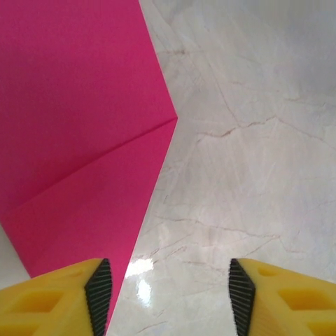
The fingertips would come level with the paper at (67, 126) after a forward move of 0.048 meters.
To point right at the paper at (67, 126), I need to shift 0.045 meters left and 0.036 meters up.
